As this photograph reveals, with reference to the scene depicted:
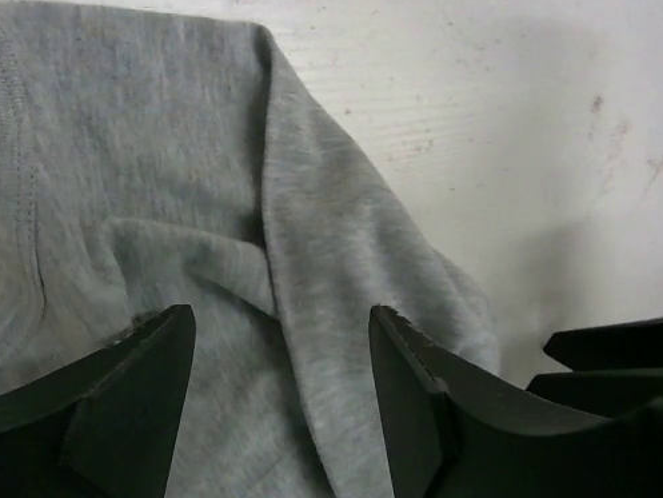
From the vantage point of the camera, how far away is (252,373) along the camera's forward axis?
0.172 metres

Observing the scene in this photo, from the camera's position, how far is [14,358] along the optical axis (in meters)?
0.130

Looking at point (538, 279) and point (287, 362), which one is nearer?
point (287, 362)

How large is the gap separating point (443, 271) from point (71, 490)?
0.150 meters

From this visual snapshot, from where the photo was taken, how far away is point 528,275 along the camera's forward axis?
267 mm

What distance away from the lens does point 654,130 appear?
0.333 m

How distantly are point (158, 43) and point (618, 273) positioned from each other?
0.948 ft

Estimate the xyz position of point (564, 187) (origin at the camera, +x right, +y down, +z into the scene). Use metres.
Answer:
(0.122, -0.032, 0.281)

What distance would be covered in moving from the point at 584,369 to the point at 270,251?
19.0 centimetres

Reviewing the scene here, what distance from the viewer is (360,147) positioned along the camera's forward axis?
19.9 centimetres

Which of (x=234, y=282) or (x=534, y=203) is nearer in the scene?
(x=234, y=282)

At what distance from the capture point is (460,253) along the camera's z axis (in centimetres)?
23.6

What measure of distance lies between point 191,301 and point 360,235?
62 millimetres

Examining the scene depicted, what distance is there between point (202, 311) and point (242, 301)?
1.4cm

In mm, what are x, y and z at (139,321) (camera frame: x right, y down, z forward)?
(-56, 21, 147)

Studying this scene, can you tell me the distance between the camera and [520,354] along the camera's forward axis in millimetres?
268

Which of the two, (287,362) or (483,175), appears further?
(483,175)

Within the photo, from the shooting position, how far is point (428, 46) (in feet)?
0.711

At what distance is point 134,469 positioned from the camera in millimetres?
95

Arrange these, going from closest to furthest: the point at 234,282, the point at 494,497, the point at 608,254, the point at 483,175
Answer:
the point at 494,497 → the point at 234,282 → the point at 483,175 → the point at 608,254

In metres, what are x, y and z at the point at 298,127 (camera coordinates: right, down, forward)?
(-0.011, -0.040, 0.172)

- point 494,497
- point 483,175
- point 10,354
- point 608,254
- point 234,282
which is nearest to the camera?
point 494,497

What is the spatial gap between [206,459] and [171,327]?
6.0 cm
